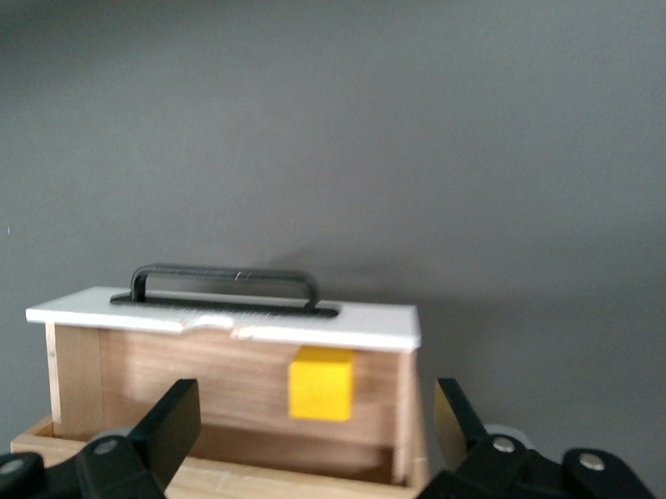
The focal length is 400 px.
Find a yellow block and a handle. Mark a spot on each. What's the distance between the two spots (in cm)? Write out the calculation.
Yellow block: at (319, 371), depth ≈ 32.5 cm
Handle: at (232, 274), depth ≈ 34.2 cm
Gap across the image ≈ 10.7 cm
Depth gap = 34.2 − 32.5 = 1.7 cm
Distance = √(gap across the image² + depth gap²) = √(10.7² + 1.7²) = 10.8 cm
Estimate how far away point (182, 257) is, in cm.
49.7
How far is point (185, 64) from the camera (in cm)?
45.7
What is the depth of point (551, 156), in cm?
43.0
